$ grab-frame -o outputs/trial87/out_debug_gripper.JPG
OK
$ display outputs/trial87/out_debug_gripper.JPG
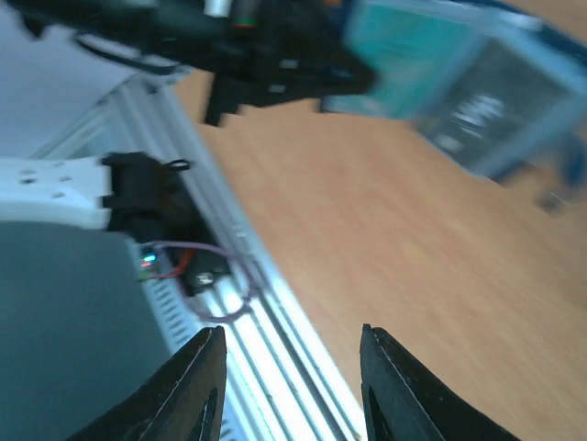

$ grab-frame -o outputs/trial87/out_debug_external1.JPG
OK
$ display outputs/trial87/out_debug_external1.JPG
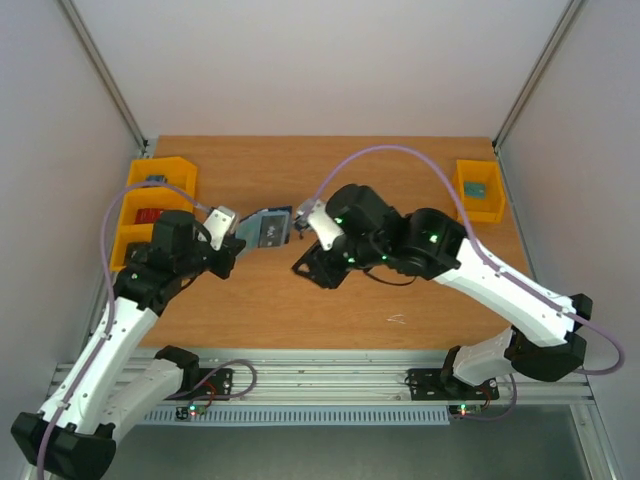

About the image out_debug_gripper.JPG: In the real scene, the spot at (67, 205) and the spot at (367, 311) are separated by 328 millimeters, point to point.
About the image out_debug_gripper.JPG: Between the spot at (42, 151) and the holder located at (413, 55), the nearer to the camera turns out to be the holder located at (413, 55).
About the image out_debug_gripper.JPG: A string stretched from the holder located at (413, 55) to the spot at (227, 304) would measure 356 millimeters.
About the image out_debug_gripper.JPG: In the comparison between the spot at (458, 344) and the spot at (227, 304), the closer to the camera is the spot at (458, 344).
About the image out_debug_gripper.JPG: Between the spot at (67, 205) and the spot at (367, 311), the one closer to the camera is the spot at (67, 205).
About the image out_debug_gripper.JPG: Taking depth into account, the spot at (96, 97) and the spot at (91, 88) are 20 millimeters apart.
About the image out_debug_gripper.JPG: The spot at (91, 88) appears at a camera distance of 614 millimeters.
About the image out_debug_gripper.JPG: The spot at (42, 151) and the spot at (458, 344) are 723 millimeters apart.
